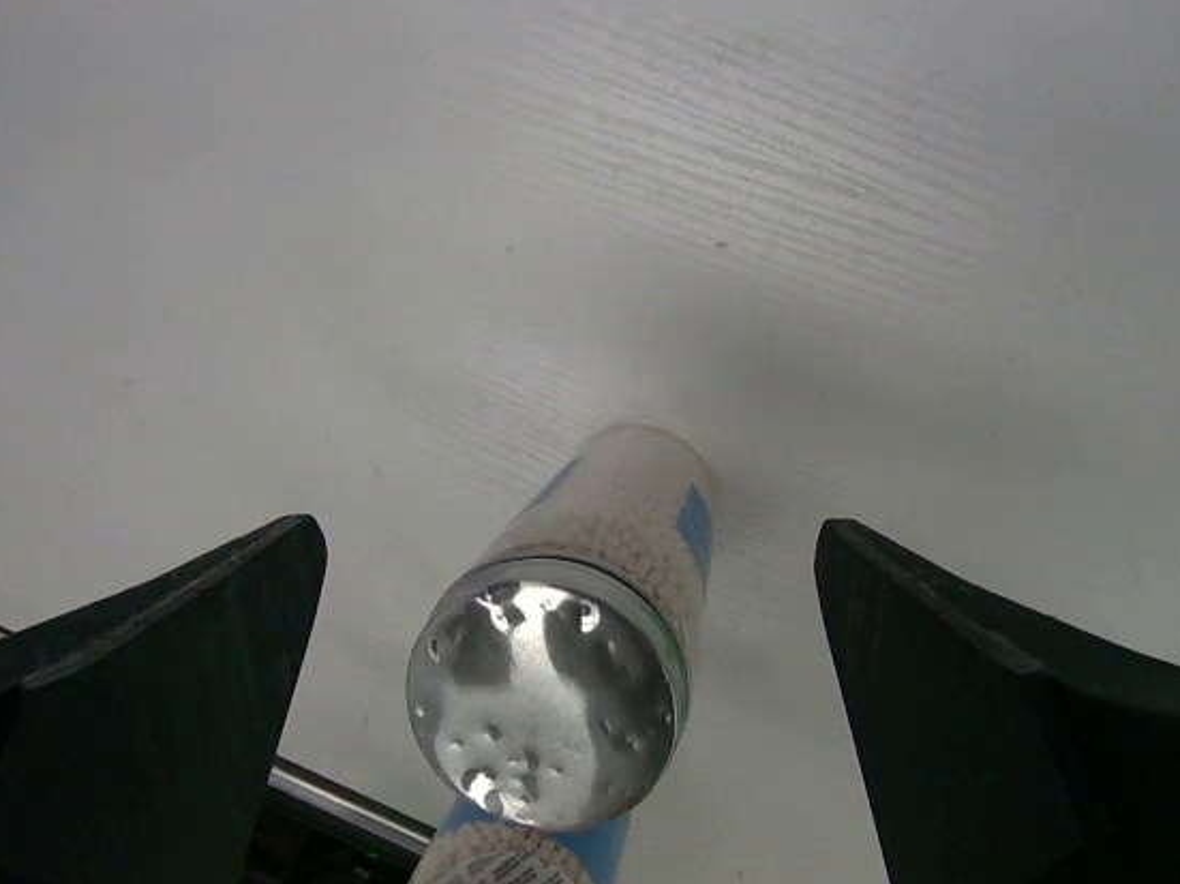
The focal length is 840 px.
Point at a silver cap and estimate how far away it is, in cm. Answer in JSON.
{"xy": [549, 698], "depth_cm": 16.1}
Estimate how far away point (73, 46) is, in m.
0.310
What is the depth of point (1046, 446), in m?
0.279
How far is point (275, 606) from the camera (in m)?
0.131
